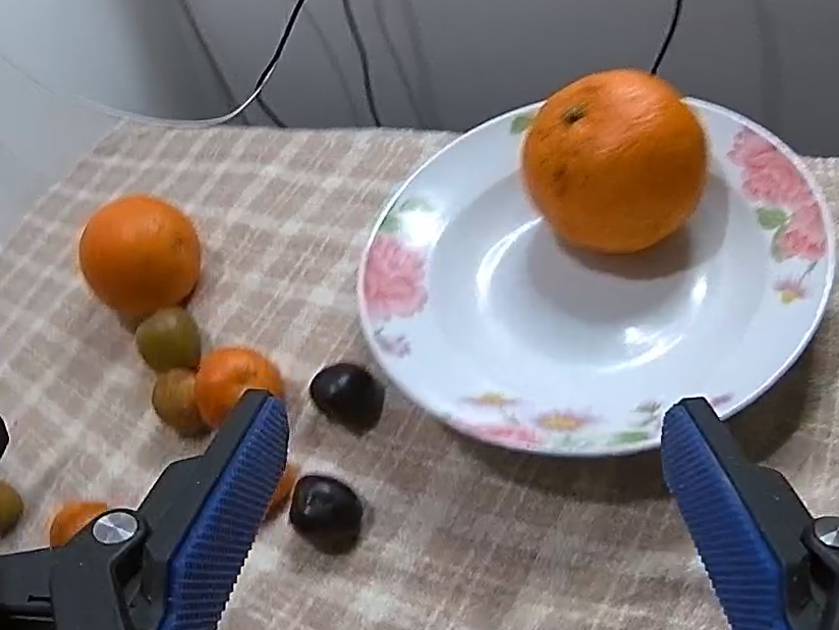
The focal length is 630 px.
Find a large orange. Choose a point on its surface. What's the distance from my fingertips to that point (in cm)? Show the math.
Where the fingertips would meet: pixel (474, 414), depth ≈ 12.9 cm
Large orange: pixel (615, 155), depth ≈ 21.1 cm
Forward = object depth − fingertip depth = 21.1 − 12.9 = 8.2 cm
Right of the fingertips ≈ 4.9 cm
Down from the fingertips ≈ -6.6 cm
Distance = √(forward² + right² + down²) = √(8.2² + 4.9² + (-6.6)²) = 11.6 cm
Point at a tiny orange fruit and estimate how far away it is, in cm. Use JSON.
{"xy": [230, 371], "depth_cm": 22.2}
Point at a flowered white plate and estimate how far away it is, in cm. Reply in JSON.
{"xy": [536, 344], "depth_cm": 22.9}
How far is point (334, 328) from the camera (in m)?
0.27
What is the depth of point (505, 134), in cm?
28.6
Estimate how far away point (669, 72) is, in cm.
42.4
